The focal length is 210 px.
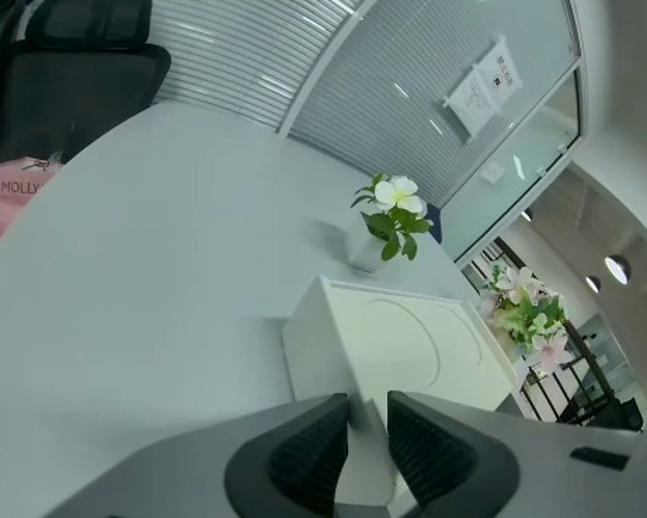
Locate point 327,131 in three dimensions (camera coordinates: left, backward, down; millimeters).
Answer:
(-2, -822, -519)

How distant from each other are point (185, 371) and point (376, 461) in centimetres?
13.7

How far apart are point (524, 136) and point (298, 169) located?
172.7cm

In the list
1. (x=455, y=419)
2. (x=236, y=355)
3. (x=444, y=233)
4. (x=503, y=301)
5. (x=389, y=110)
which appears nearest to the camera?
(x=455, y=419)

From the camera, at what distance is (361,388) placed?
102 mm

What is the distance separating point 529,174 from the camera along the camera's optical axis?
1351 millimetres

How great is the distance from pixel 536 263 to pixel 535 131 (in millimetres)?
3766

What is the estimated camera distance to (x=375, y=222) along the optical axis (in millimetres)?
270

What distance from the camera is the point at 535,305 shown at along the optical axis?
0.789 ft

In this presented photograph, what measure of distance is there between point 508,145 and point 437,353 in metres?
1.635

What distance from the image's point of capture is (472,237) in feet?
5.956

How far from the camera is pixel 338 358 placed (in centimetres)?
11.7

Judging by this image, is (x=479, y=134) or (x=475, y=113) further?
(x=479, y=134)

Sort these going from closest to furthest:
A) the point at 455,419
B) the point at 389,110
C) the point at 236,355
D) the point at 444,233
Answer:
the point at 455,419 → the point at 236,355 → the point at 389,110 → the point at 444,233

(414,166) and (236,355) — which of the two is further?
(414,166)

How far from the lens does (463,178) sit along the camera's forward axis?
3.877 feet

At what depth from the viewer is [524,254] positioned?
11.124ft

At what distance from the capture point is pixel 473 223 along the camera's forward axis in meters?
1.657

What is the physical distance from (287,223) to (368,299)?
0.677 ft

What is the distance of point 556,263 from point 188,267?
18.234ft

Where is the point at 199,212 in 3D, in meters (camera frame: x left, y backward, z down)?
(0.153, -0.255, -0.059)

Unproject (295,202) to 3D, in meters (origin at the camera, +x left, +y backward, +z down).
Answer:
(0.052, -0.394, -0.103)

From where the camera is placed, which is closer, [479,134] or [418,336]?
[418,336]
